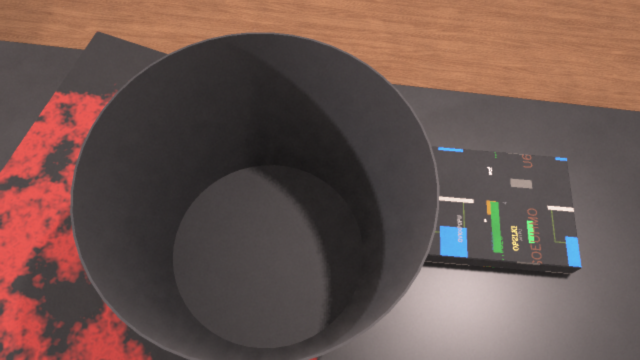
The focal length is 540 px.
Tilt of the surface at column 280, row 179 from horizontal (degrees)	0
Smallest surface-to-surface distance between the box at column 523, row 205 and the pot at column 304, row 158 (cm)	2.7
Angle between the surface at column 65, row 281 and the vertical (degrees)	90
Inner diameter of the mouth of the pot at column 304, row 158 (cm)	19.3
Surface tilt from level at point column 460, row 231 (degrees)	0
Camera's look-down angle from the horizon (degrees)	65
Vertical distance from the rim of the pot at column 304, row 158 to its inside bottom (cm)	13.2
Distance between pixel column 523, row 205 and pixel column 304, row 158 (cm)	17.5
